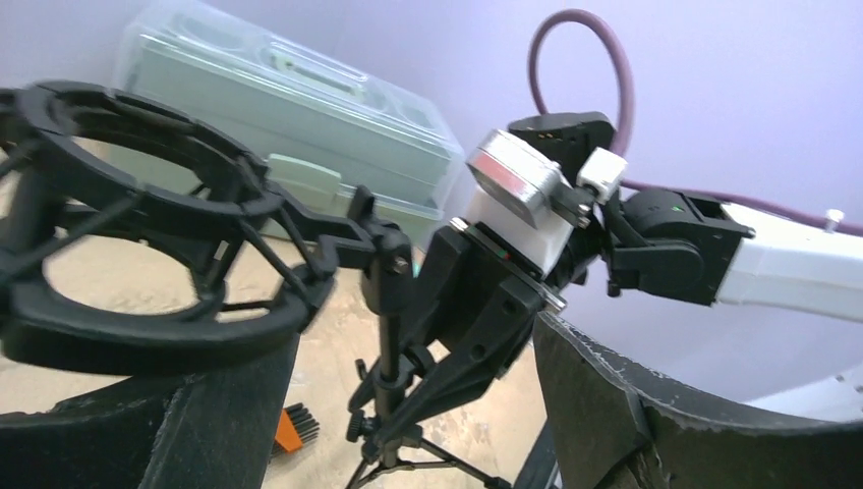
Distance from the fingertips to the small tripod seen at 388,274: 3 centimeters.
